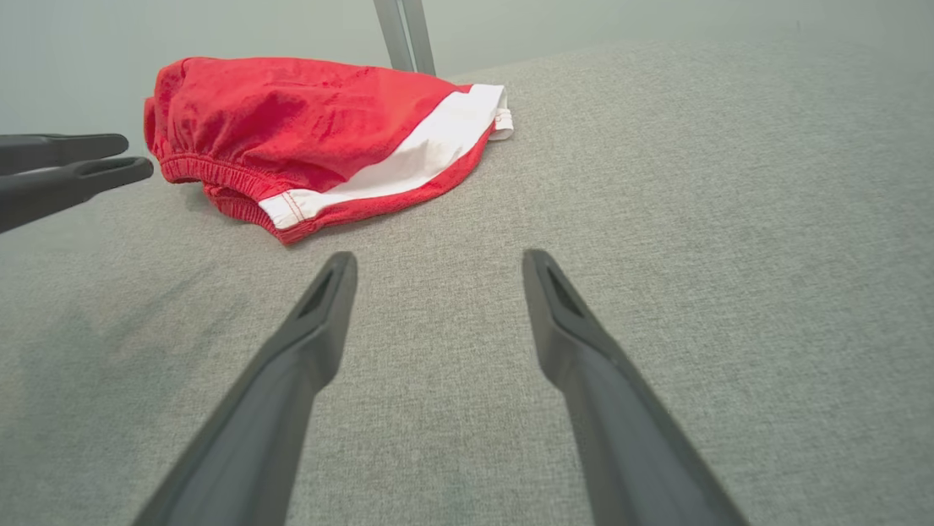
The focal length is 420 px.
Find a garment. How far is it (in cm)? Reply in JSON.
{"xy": [317, 143], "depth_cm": 26.9}
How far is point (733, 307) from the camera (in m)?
0.192
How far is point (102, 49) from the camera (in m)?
0.728
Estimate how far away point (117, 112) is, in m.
0.803
